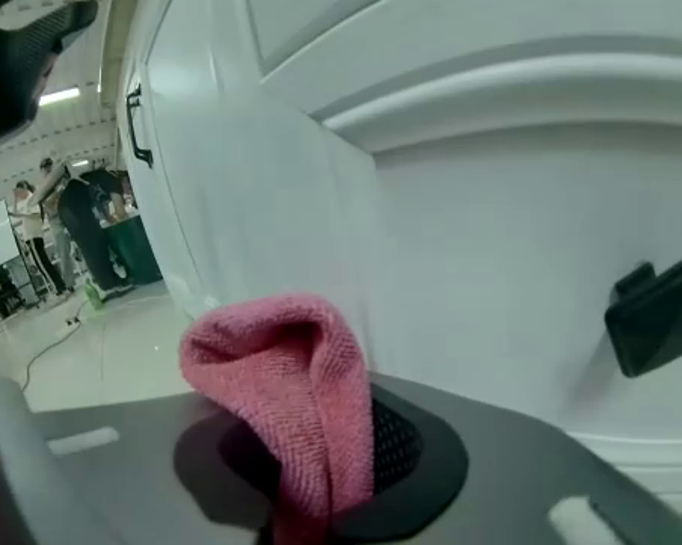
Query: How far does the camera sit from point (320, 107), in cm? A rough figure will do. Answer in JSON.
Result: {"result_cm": 8}
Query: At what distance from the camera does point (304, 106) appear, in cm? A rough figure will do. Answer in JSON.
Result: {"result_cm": 8}
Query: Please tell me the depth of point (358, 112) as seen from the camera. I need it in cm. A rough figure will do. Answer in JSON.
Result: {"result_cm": 7}
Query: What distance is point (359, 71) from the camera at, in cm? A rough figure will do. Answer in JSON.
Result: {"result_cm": 6}
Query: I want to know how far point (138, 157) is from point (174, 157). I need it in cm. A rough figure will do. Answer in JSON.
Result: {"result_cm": 13}
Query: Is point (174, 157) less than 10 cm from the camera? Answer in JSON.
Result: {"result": false}
